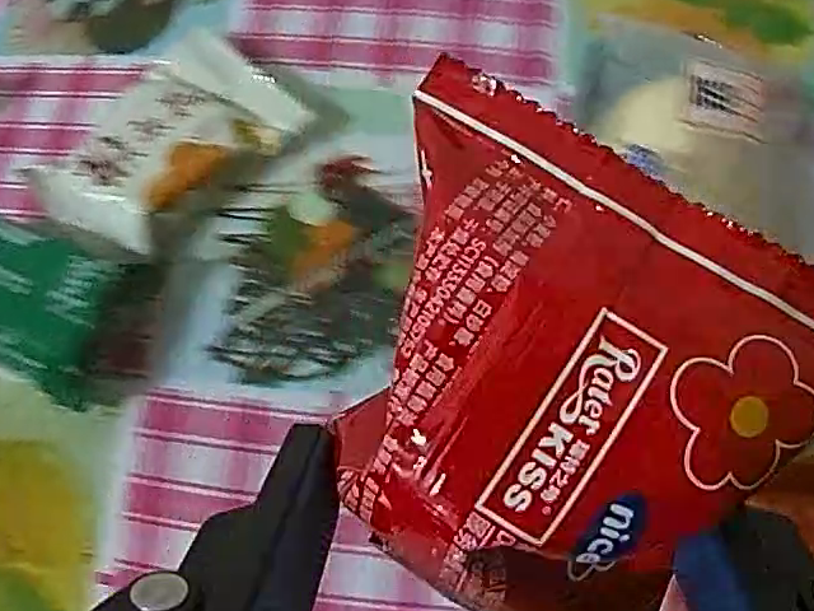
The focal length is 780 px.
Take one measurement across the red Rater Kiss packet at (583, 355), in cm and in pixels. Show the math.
Actual size ≈ 5.8 cm
Opposite edges: (445, 592), (677, 196)
Size in pixels = √((677 - 445)² + (592 - 196)²) = 459 px
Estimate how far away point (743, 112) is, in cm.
21.2
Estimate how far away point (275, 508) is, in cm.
9.1
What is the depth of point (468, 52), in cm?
28.7
